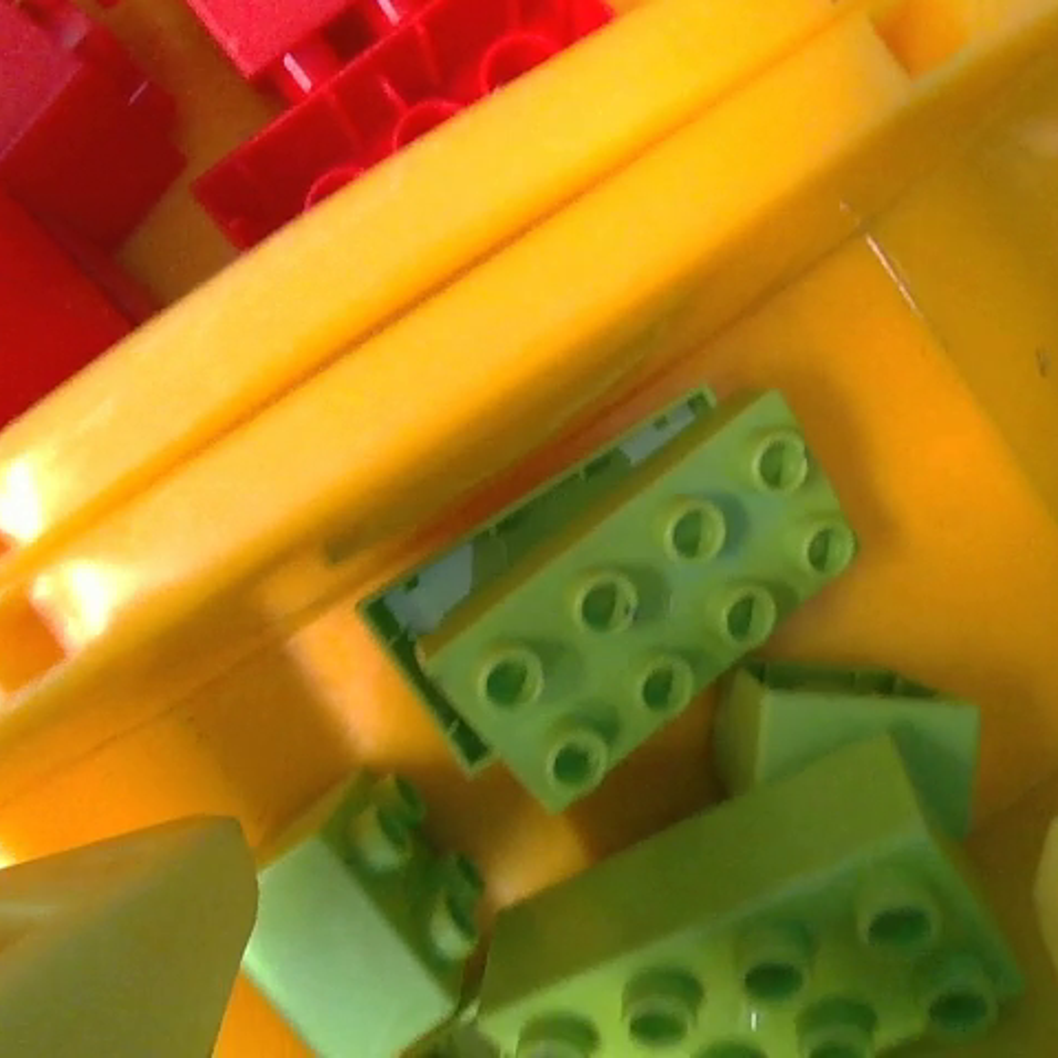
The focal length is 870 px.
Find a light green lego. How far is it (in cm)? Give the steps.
Position in the image: (783, 715)
Endpoints: (719, 713), (975, 764)
Apparent size = √((975 - 719)² + (764 - 713)²) = 261 px
Actual size ≈ 3.8 cm
Depth = focal length × actual size / apparent size = 870 × 3.8 / 261 = 12.7 cm
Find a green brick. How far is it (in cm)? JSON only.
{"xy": [375, 937], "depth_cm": 11.7}
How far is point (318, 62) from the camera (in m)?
0.122
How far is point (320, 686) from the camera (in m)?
0.142
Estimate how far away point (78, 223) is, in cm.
13.1
